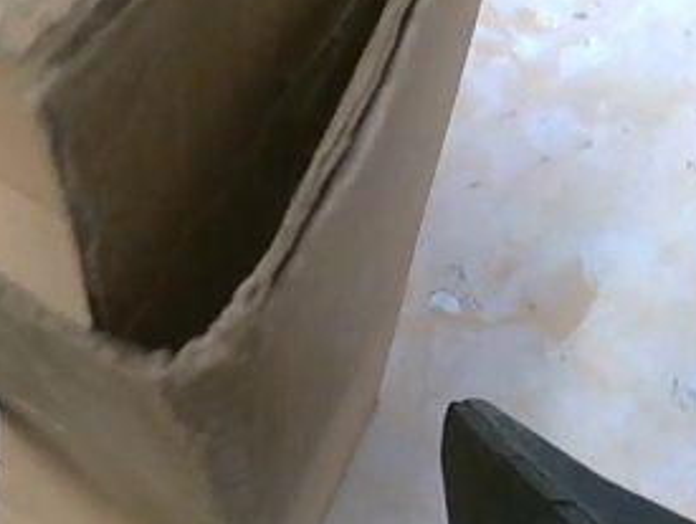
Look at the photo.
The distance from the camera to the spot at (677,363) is 23.7 cm.
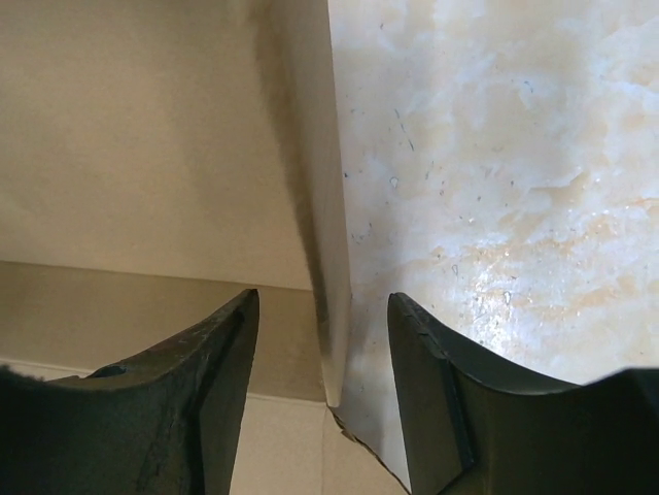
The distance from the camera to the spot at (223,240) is 21.0 cm.
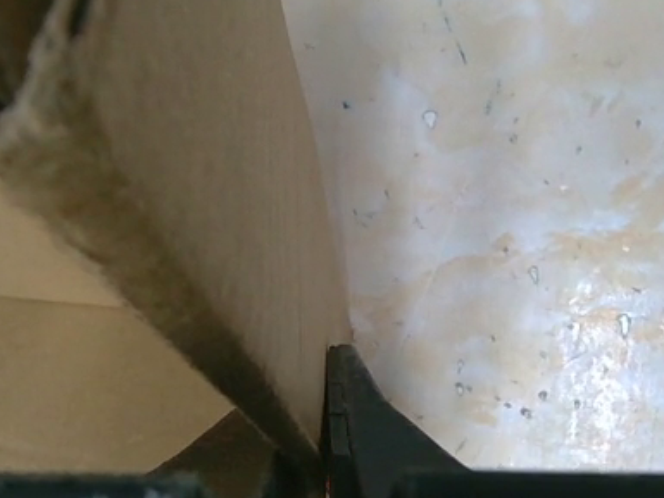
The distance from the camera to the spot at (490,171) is 20.5 cm.
